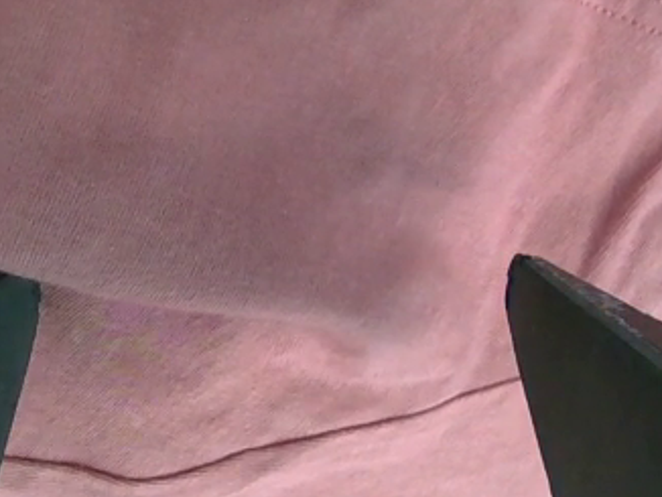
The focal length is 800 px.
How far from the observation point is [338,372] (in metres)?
0.19

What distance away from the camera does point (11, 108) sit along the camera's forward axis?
122 millimetres

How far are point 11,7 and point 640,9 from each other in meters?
0.12

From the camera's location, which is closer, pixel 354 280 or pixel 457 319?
pixel 354 280

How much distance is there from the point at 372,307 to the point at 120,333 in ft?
0.17

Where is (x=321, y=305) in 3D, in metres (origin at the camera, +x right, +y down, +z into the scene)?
(-0.002, 0.011, 0.167)

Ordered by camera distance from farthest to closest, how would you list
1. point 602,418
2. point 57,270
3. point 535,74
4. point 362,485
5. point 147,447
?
point 362,485 > point 147,447 > point 535,74 > point 57,270 > point 602,418

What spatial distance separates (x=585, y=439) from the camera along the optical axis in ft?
0.38

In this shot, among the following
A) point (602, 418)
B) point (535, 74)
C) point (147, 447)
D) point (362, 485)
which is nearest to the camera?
point (602, 418)

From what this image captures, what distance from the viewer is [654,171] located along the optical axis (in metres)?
0.19

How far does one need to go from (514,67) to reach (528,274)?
0.04 m

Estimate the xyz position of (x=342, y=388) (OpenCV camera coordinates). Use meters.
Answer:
(0.002, 0.033, 0.194)

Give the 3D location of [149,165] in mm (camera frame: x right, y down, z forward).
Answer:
(-32, -14, 135)

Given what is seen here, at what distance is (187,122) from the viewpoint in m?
0.14

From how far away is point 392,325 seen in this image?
179 mm

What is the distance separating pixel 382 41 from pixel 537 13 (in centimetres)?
3.2

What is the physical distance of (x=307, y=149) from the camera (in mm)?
149

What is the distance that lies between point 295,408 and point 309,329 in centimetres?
2.9

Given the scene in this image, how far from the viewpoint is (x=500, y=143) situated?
0.17 m

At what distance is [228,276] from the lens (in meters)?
0.15

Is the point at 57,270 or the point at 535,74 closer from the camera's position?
the point at 57,270

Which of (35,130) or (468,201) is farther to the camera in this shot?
(468,201)

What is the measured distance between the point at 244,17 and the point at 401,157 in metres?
0.04
